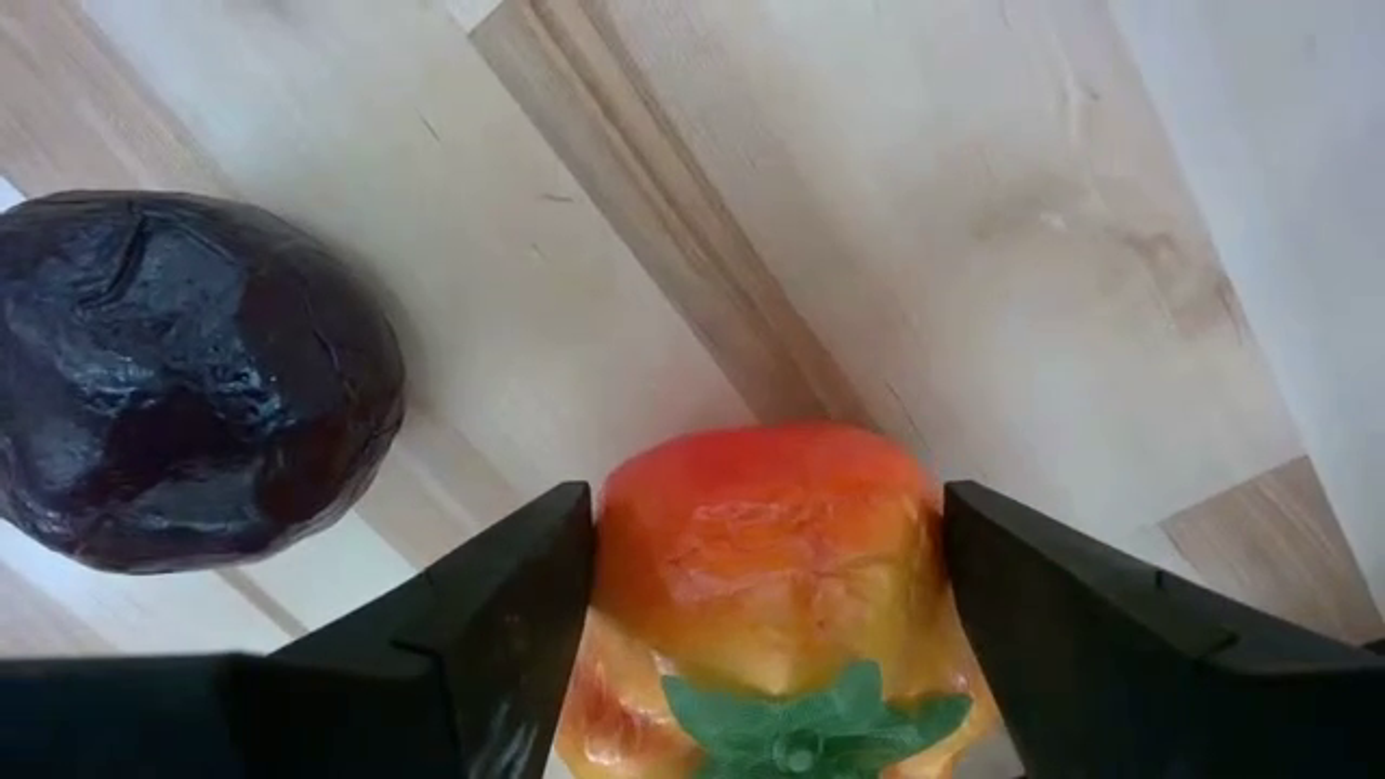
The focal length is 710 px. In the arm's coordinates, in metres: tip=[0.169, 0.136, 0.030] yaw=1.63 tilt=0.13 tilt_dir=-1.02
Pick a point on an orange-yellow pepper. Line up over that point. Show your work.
Orange-yellow pepper: at (771, 574)
Spot straight below the gripper: (767, 511)
Gap right in the picture ~ 0.000 m
Gap up in the picture ~ 0.000 m
Picture right, in the arm's axes = (cos(yaw), sin(yaw)) = (cos(1.63), sin(1.63)) = (-0.059, 0.998)
Picture up, in the arm's axes = (-sin(yaw), cos(yaw)) = (-0.998, -0.059)
Move = gap right * picture right + gap up * picture up = 0.000 * (-0.059, 0.998) + 0.000 * (-0.998, -0.059) = (0.000, 0.000) m
Target = tip + move = (0.169, 0.136) + (0.000, 0.000) = (0.169, 0.136) m
Distance to move = sqrt(0.000**2 + 0.000**2) = 0.000 m
Already lined up (within 0.02 m)? 0.000 < 0.02, so yes
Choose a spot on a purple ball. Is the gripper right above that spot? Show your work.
Purple ball: at (195, 379)
Spot straight below the gripper: (767, 511)
Gap right in the picture ~ -0.080 m
Gap up in the picture ~ 0.024 m
Picture right, in the arm's axes = (cos(yaw), sin(yaw)) = (cos(1.63), sin(1.63)) = (-0.059, 0.998)
Picture up, in the arm's axes = (-sin(yaw), cos(yaw)) = (-0.998, -0.059)
Move = gap right * picture right + gap up * picture up = -0.080 * (-0.059, 0.998) + 0.024 * (-0.998, -0.059) = (-0.019, -0.081) m
Target = tip + move = (0.169, 0.136) + (-0.019, -0.081) = (0.150, 0.055) m
Distance to move = sqrt((-0.019)**2 + (-0.081)**2) = 0.083 m
Lined up (within 0.02 m)? 0.083 >= 0.02, so no
